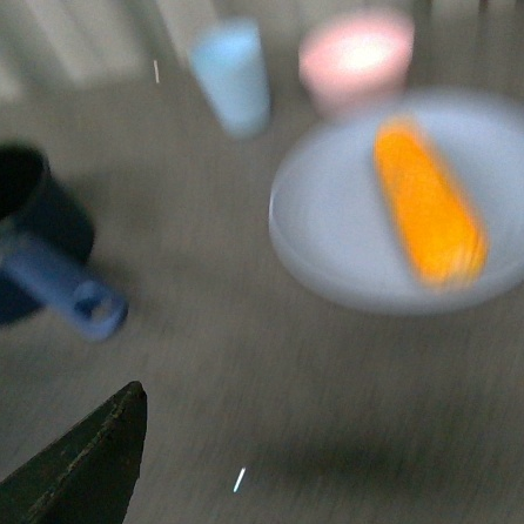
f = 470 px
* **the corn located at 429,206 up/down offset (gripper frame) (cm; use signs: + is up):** -4.0
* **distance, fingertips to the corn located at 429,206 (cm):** 24.0
